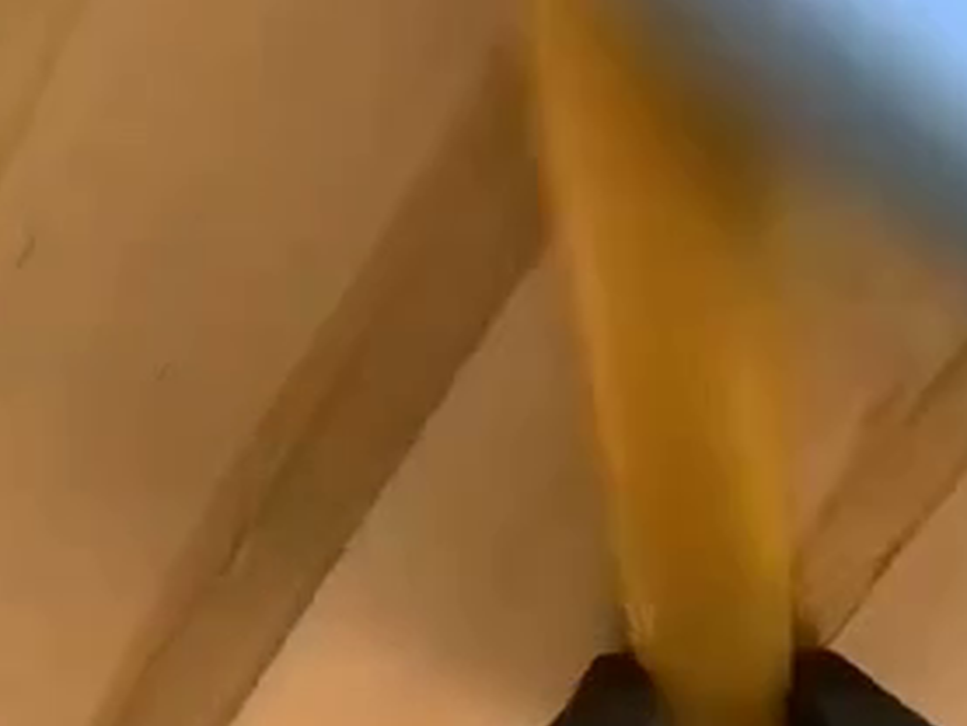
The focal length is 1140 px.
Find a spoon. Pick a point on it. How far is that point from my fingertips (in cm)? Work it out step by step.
Where the fingertips would meet: pixel (724, 701), depth ≈ 10.9 cm
Spoon: pixel (675, 542), depth ≈ 9.4 cm
Forward = object depth − fingertip depth = 9.4 − 10.9 = -1.5 cm
Right of the fingertips ≈ -0.6 cm
Down from the fingertips ≈ -1.6 cm
Distance = √(forward² + right² + down²) = √((-1.5)² + (-0.6)² + (-1.6)²) = 2.3 cm
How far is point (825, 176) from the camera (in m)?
0.091
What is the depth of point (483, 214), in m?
0.100
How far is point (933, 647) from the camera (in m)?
0.107
